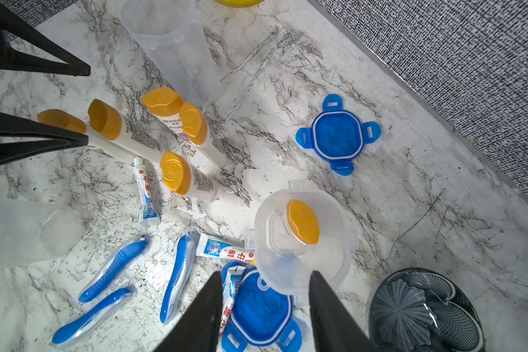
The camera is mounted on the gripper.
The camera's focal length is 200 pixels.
how far left right up down to get on the bottle @ (180, 116) Left 9.4 centimetres, up 4.3 centimetres
is the toothpaste tube @ (149, 219) on the gripper's right side
Reply YES or NO. NO
How far must the fingertips go to be at the orange cap @ (106, 121)? 23.4 centimetres
how far in front of the tool tip is the toothpaste tube @ (149, 219), along the approach 16.8 centimetres
